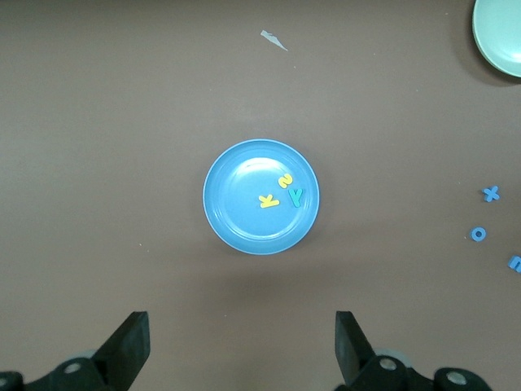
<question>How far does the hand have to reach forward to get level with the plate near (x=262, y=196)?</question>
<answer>39.2 cm</answer>
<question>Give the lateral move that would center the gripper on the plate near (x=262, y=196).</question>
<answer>0.9 cm right</answer>
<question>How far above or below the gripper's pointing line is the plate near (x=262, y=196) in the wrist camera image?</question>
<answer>3.2 cm up</answer>
